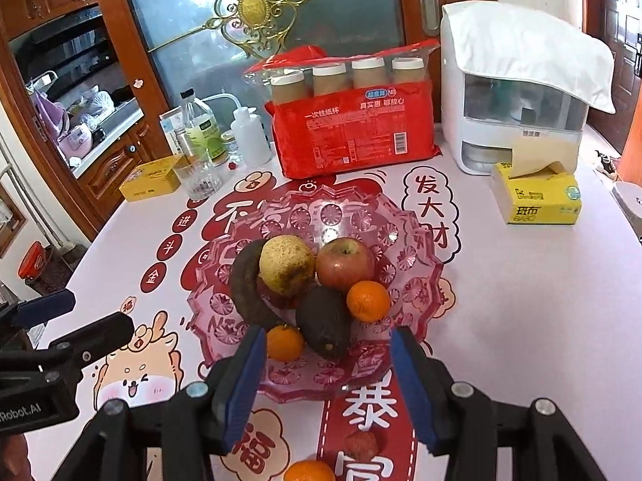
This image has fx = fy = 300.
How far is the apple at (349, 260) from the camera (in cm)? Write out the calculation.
Physical size ≈ 6.6 cm
Edges: (317, 277), (371, 250)
Size in the image = √((371 − 317)² + (277 − 250)²) = 60 px
Depth = focal length × physical size / size in the image = 300 × 6.6 / 60 = 33.0 cm
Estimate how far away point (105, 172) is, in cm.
118.6
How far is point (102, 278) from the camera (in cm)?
46.5
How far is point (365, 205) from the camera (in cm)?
36.9
